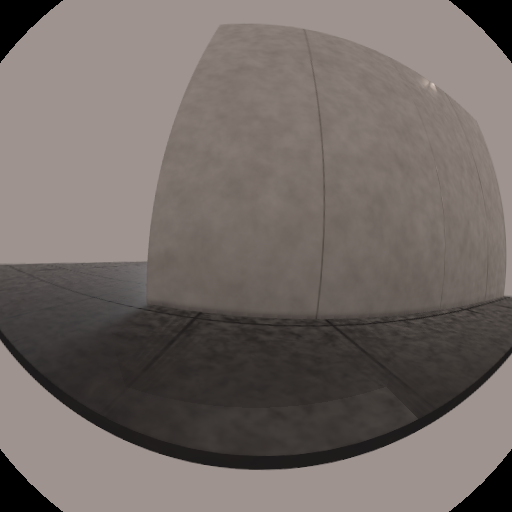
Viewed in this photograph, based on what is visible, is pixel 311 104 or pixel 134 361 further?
pixel 311 104

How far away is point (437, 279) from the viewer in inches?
34.64

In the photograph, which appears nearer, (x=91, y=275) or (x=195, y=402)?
(x=195, y=402)

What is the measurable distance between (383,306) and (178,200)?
1.205 m

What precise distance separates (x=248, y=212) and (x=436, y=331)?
105.0 centimetres

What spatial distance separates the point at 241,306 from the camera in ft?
2.828

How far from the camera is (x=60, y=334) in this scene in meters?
0.325

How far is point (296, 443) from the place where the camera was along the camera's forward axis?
7.29 inches

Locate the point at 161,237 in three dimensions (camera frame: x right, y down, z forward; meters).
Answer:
(-0.460, -0.090, 0.861)

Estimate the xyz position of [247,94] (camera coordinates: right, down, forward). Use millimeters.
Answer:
(-51, -973, 879)

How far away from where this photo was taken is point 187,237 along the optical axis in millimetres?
863

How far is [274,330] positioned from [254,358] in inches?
9.53

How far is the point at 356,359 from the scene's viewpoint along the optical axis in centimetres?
44.9

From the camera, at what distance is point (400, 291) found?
2.867 feet

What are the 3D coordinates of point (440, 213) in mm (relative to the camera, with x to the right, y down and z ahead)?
(1289, -297, 887)

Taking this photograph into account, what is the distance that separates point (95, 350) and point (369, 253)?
1.162 m

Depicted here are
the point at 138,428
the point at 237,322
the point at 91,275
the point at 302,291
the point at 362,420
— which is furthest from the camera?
the point at 91,275

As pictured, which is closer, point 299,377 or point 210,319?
point 299,377

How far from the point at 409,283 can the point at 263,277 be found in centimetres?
86.9

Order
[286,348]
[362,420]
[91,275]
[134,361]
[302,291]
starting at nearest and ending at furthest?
[362,420] → [134,361] → [286,348] → [302,291] → [91,275]

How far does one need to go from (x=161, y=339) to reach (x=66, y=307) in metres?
0.515

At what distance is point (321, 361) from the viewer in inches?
17.97

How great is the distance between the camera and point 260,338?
0.616m
